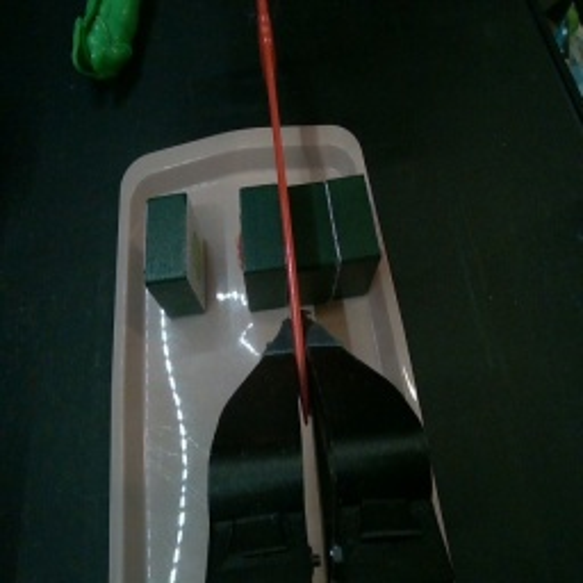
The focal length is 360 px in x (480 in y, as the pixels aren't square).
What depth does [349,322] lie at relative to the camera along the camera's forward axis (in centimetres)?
21.0

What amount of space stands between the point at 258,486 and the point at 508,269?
0.21 metres

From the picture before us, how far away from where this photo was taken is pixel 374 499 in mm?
74

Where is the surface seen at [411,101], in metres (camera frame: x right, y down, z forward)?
(0.086, -0.105, 0.258)

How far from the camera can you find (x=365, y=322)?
21.0cm

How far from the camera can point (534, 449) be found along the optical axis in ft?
0.63

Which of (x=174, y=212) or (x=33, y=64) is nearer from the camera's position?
(x=174, y=212)

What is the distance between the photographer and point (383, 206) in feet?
0.77

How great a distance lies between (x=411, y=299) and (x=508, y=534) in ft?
0.34

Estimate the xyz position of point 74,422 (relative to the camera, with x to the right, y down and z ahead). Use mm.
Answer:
(-120, 53, 195)

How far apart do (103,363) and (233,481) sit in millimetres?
165

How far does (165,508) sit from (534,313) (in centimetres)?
22.6

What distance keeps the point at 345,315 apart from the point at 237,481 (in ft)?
0.48

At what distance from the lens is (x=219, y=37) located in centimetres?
28.4

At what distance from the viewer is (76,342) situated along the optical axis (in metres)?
0.21

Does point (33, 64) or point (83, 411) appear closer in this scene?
point (83, 411)

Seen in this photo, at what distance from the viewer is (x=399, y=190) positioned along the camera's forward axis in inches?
9.32

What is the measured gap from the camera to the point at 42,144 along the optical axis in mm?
249

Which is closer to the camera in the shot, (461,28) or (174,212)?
(174,212)

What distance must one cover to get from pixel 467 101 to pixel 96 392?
28.5cm

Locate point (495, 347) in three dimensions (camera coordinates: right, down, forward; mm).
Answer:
(119, 23, 208)
